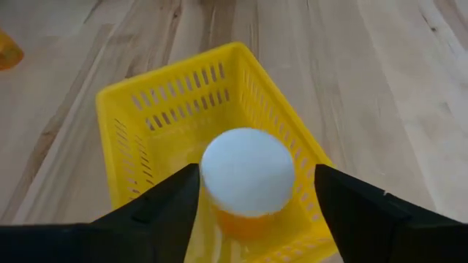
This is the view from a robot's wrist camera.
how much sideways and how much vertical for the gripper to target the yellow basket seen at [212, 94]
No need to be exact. left by 3 cm, then up by 1 cm
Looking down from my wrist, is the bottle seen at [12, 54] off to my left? yes
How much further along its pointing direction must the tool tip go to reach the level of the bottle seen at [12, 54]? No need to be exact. 19 cm
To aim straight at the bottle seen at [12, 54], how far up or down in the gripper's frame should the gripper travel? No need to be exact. up by 4 cm
